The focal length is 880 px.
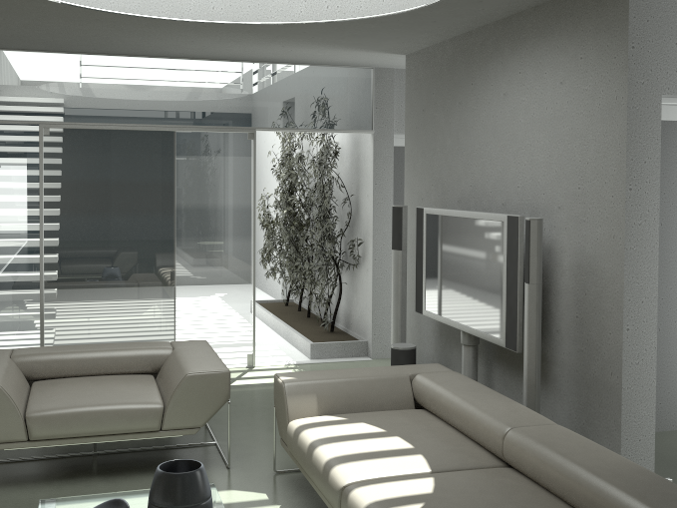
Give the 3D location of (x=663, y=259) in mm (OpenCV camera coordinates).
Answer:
(1715, 32, 4622)

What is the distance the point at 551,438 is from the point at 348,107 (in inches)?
191

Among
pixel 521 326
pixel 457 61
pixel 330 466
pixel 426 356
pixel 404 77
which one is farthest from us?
pixel 404 77

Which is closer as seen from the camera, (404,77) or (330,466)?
(330,466)

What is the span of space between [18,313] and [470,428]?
454 cm

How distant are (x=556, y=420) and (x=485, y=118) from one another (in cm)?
203

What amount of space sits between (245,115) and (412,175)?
165cm

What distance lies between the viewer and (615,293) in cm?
444

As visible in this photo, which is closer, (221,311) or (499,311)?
(499,311)

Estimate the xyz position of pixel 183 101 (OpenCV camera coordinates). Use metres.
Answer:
(-1.33, -1.32, 7.61)

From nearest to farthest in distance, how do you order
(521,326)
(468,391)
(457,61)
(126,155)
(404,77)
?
(468,391)
(521,326)
(457,61)
(126,155)
(404,77)

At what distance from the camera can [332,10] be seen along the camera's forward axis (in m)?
5.68

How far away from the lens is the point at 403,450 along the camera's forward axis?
161 inches

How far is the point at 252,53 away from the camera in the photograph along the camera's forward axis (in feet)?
23.8

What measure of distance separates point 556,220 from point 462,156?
4.52 feet

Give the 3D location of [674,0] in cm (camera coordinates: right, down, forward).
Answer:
(168, -127, 432)

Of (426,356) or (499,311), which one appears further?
(426,356)

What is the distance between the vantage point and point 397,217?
6.76 metres

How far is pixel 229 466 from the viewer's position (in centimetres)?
515

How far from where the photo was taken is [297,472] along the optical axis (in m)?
5.10

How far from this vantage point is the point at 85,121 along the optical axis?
7.40 metres

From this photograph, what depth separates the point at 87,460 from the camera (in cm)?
532

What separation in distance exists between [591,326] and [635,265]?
0.45m
